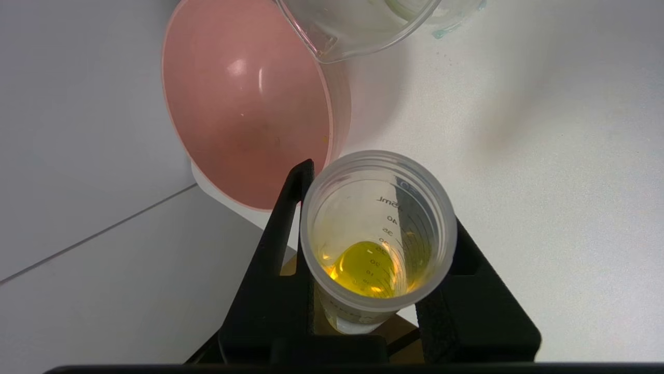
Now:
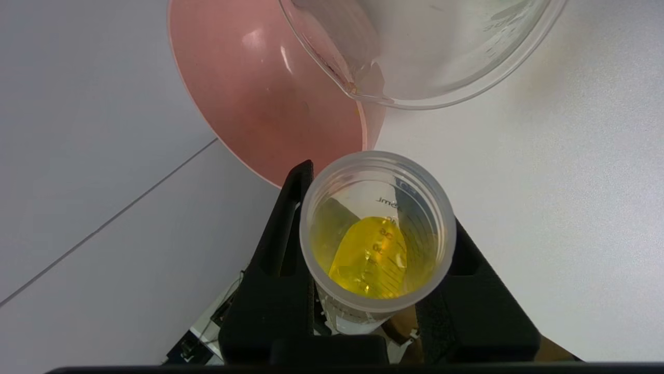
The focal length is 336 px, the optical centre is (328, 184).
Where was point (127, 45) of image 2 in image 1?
[117, 68]
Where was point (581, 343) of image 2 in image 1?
out of view
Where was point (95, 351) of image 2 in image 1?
out of view
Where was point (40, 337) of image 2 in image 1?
out of view
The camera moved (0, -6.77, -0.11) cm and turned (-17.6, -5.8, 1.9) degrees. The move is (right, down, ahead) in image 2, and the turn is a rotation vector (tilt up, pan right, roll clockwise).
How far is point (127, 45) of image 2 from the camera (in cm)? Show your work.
In image 1: (117, 68)
Lens distortion: small
Without the rotation = (117, 68) rotated by (17.6, 5.8, -1.9) degrees = (126, -45)
Disparity in y = -45 - 45 = -90 px
Pixels from centre = -45 - 184 = -229 px
Depth = (focal length * move down - pixels from centre * move ahead) / disparity = (336 * (-6.77) - (-229) * (-0.11)) / (-90) = (-2274.72 - 25.19) / (-90) = -2299.91 / (-90) = 25.6 cm
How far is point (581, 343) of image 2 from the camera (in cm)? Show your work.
In image 1: out of view, so can't triangulate
Estimated depth ≈ 29.1 cm
